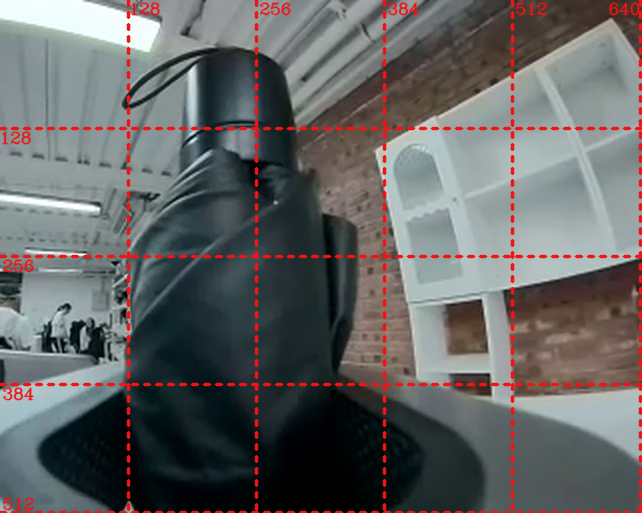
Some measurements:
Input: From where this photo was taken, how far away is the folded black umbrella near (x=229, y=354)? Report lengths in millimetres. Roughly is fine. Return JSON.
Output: {"value_mm": 65}
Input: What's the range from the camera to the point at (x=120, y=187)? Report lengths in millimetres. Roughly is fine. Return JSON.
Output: {"value_mm": 2709}
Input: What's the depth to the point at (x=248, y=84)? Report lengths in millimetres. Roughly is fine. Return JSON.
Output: {"value_mm": 90}
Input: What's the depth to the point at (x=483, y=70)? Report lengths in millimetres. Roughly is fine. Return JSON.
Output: {"value_mm": 1199}
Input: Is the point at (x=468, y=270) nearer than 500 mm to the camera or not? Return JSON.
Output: {"value": false}
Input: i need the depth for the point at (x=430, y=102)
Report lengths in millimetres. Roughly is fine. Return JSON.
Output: {"value_mm": 1395}
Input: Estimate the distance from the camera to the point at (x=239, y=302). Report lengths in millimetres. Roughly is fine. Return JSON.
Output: {"value_mm": 67}
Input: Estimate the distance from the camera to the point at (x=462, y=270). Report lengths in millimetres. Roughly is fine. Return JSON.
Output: {"value_mm": 1022}
